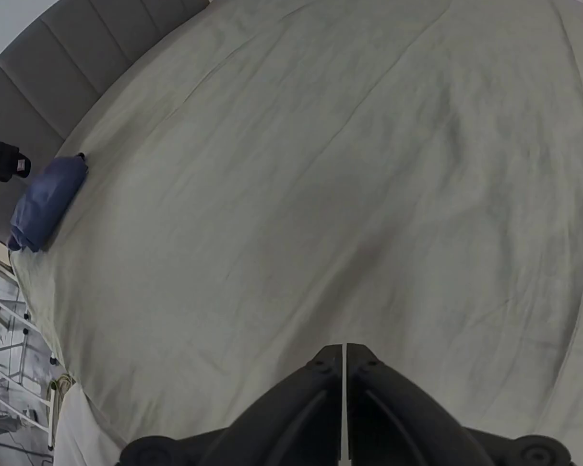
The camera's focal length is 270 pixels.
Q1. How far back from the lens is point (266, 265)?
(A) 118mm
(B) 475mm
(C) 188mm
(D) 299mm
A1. C

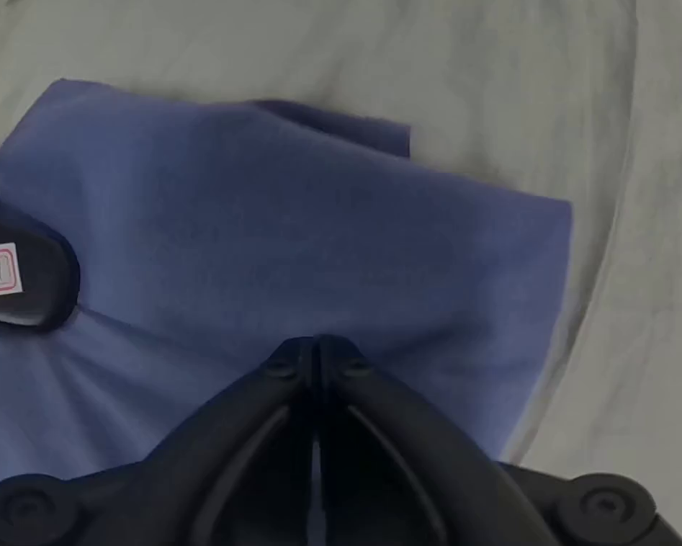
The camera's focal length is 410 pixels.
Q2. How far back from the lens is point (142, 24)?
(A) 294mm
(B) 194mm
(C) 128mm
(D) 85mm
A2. B

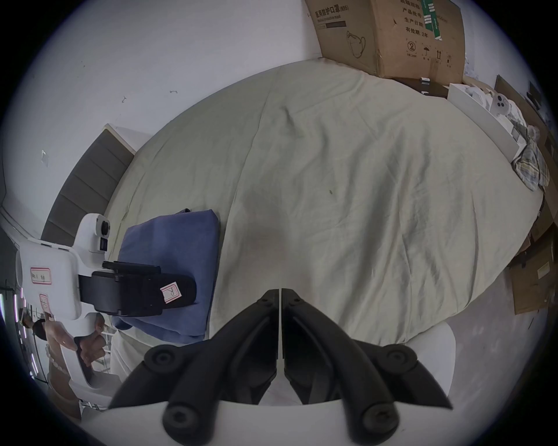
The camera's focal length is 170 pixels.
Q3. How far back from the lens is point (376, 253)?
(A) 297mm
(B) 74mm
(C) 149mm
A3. C

